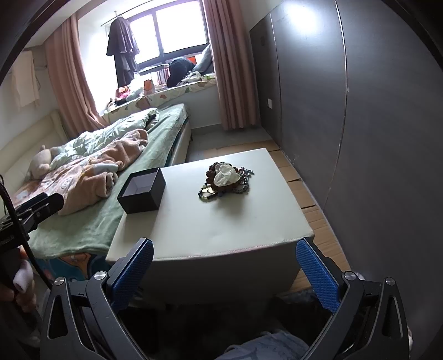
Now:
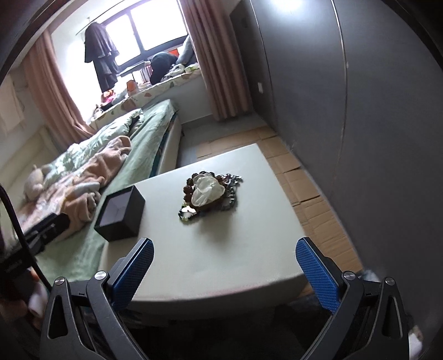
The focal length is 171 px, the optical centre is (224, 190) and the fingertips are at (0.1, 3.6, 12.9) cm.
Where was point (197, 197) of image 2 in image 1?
[219, 178]
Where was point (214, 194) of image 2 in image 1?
[232, 178]
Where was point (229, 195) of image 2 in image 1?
[243, 182]
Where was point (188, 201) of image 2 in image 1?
[210, 182]
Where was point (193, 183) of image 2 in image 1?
[214, 169]
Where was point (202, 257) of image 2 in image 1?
[219, 226]
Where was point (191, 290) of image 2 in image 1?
[209, 250]
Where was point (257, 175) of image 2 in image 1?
[266, 172]
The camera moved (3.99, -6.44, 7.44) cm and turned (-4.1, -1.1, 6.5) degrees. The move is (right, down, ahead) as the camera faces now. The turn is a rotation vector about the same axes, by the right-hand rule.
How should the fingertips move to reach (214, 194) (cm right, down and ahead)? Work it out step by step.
Same point in image 1: (232, 178)
Lens distortion: small
With the camera's turn undone = (232, 178) rotated by (4.1, 1.1, -6.5) degrees = (233, 165)
Shift in y = 165 - 194 = -29 px
Pixels from centre = 165 - 190 = -25 px
Depth = (focal length × move down - pixels from centre × move ahead) / shift = (171 × (-6.44) - (-25) × 7.44) / (-29) = (-1101.24 - (-186)) / (-29) = -915.24 / (-29) = 31.6 cm
Right of the camera = (x - centre x) × depth / focal length = (214 - 224) × 31.6 / 171 = -1.8 cm
Down from the camera = (y - centre y) × depth / focal length = (194 - 190) × 31.6 / 171 = 0.7 cm
Offset = (right, down, depth) - fingertips = (-1.8, 0.7, 31.6) - (0.1, 3.6, 12.9) = (-1.9, -2.9, 18.7) cm
Would the fingertips close on that exact spot? no
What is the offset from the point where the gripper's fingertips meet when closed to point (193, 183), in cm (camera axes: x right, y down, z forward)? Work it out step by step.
Same point in image 1: (214, 169)
Lens distortion: small
With the camera's turn undone = (214, 169) rotated by (4.1, 1.1, -6.5) degrees = (214, 158)
Shift in y = 158 - 183 = -25 px
Pixels from centre = 158 - 190 = -32 px
Depth = (focal length × move down - pixels from centre × move ahead) / shift = (171 × (-6.44) - (-32) × 7.44) / (-25) = (-1101.24 - (-238.08)) / (-25) = -863.16 / (-25) = 34.5 cm
Right of the camera = (x - centre x) × depth / focal length = (193 - 224) × 34.5 / 171 = -6.3 cm
Down from the camera = (y - centre y) × depth / focal length = (183 - 190) × 34.5 / 171 = -1.4 cm
Offset = (right, down, depth) - fingertips = (-6.3, -1.4, 34.5) - (0.1, 3.6, 12.9) = (-6.4, -5.0, 21.6) cm
Would the fingertips close on that exact spot? no
